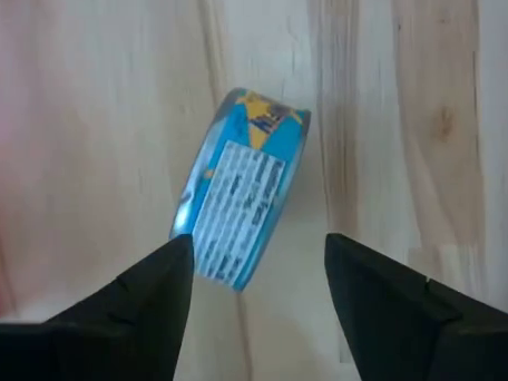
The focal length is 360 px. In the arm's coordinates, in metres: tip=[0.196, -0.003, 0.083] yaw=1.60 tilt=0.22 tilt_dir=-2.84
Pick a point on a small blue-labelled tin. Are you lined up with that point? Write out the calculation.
Small blue-labelled tin: pixel (243, 192)
Where the gripper would land: (261, 233)
Offset right in the picture ≈ -0.006 m
Offset up in the picture ≈ 0.014 m
Picture right, in the arm's axes = (cos(yaw), sin(yaw)) = (cos(1.60), sin(1.60)) = (-0.029, 1.000)
Picture up, in the arm's axes = (-sin(yaw), cos(yaw)) = (-1.000, -0.029)
Move = offset right · picture right + offset up · picture up = -0.006 · (-0.029, 1.000) + 0.014 · (-1.000, -0.029) = (-0.014, -0.006) m
Goal = tip + move = (0.196, -0.003) + (-0.014, -0.006) = (0.182, -0.009) m
Distance to move = √((-0.014)² + (-0.006)²) = 0.015 m
Lined up (within 0.02 m)? 0.015 < 0.02, so yes
